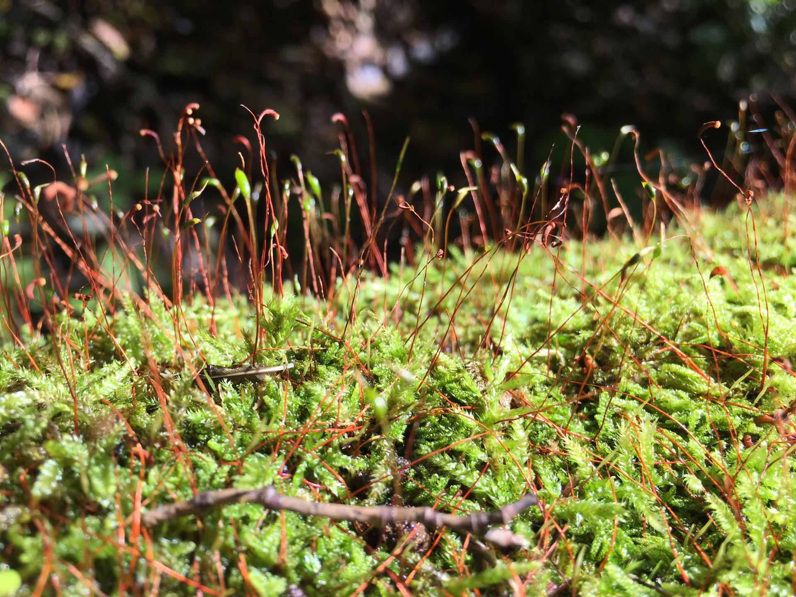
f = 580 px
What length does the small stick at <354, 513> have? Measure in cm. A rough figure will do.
Maybe 5cm.
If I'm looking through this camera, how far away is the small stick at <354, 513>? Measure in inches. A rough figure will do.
The camera is 3in from the small stick at <354, 513>.
